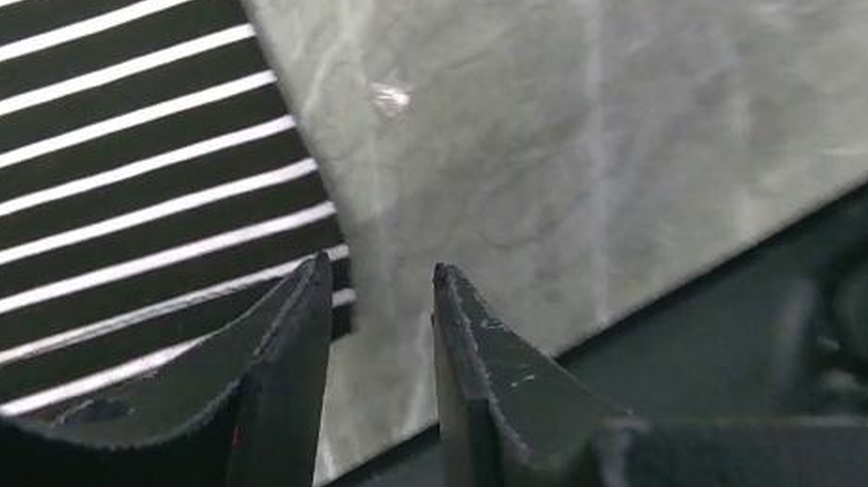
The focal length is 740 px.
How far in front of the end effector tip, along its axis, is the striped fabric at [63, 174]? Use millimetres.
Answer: about 17 mm
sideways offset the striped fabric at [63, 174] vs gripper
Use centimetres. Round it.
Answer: left by 7 cm
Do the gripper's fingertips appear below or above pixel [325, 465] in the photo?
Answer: above
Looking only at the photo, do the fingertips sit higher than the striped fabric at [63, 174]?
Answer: no
